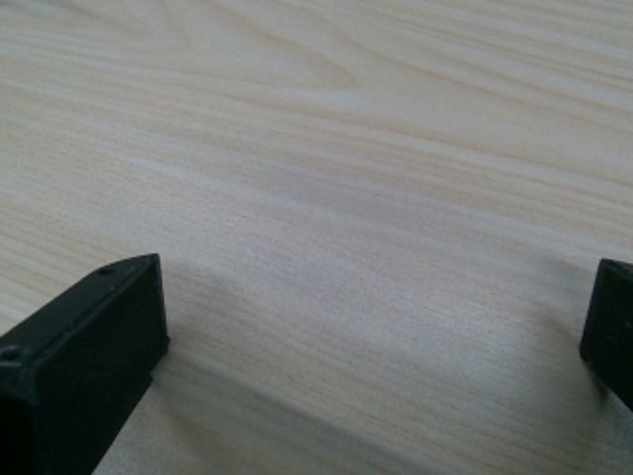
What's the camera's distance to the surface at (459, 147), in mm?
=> Around 123 mm.
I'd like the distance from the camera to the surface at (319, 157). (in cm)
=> Around 12.2 cm.
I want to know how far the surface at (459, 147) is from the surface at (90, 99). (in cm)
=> Around 11.3 cm.
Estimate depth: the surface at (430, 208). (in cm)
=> Around 11.4 cm.
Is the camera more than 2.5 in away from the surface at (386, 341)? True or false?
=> True.
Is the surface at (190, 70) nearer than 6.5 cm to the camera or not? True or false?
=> False.
